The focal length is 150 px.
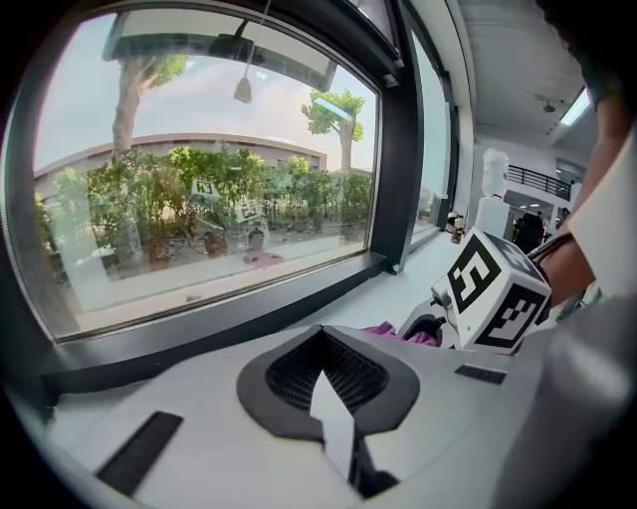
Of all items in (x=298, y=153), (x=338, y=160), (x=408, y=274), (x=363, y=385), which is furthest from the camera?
(x=408, y=274)

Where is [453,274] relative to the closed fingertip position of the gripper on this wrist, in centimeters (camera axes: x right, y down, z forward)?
(11.8, -3.3, 0.5)

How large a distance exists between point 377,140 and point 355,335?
542mm

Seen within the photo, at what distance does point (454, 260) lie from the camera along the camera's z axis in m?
0.634

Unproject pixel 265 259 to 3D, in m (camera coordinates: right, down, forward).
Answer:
(-0.114, 0.014, 0.301)

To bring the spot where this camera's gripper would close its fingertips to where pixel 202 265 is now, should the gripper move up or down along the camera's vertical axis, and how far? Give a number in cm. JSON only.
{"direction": "up", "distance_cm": 3.1}

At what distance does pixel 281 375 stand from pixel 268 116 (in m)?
0.354

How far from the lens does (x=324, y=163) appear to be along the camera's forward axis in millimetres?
324

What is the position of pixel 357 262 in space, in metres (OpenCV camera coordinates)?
(0.109, 0.029, 0.426)

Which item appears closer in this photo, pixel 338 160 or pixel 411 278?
pixel 338 160

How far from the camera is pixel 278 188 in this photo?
274mm

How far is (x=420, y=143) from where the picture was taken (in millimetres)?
331

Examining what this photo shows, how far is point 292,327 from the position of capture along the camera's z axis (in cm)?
25.8

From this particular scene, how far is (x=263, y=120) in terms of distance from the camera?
20.9cm

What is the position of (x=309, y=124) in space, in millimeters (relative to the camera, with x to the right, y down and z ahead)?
(-24, -277, 264)

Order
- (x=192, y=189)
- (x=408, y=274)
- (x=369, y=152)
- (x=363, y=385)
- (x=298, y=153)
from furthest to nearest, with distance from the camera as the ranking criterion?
(x=408, y=274), (x=369, y=152), (x=298, y=153), (x=192, y=189), (x=363, y=385)

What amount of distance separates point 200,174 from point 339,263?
1.200ft

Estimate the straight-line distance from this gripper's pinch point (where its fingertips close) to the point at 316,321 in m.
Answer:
0.187

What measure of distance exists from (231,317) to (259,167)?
0.258m

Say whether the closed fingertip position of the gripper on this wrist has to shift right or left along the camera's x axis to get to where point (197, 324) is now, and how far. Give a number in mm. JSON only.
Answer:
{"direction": "left", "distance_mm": 191}

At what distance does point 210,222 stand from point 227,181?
2.90 inches

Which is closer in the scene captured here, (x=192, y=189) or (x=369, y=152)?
(x=192, y=189)

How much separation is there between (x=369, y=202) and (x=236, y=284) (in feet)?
1.467

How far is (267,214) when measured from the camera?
277 mm

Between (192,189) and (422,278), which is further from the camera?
(422,278)

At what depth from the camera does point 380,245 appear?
48.4 centimetres

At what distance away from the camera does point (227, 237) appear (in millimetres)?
240
